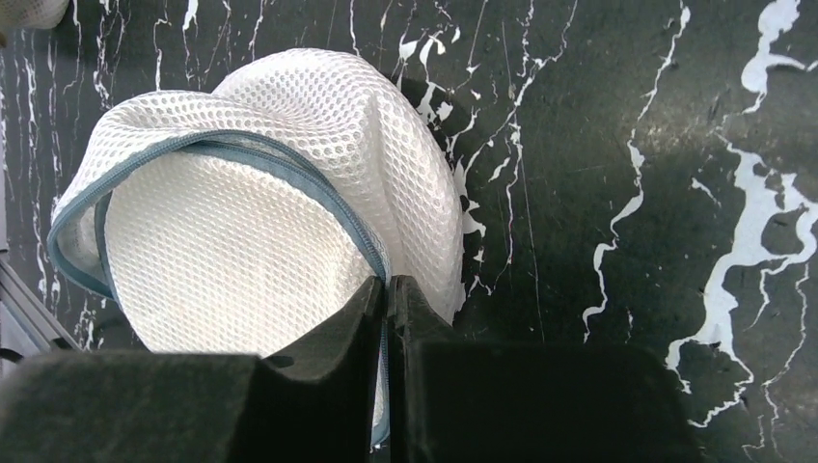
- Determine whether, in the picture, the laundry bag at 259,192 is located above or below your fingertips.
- Above.
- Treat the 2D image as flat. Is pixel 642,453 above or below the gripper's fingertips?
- Below.
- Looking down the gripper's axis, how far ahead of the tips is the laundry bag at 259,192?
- Approximately 2.9cm.
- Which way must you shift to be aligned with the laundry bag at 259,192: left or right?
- Left.
